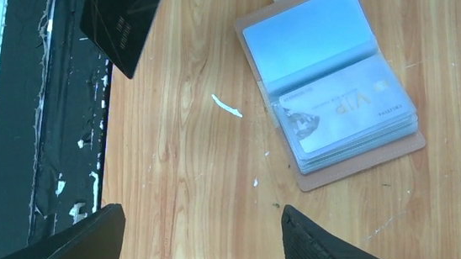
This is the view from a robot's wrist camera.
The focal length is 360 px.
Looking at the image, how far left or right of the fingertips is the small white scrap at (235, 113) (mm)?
25 millimetres to the right or so.
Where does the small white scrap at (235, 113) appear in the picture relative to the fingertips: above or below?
In the picture, the small white scrap at (235, 113) is above the fingertips.
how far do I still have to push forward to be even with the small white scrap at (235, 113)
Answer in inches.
The small white scrap at (235, 113): 6.2 inches.
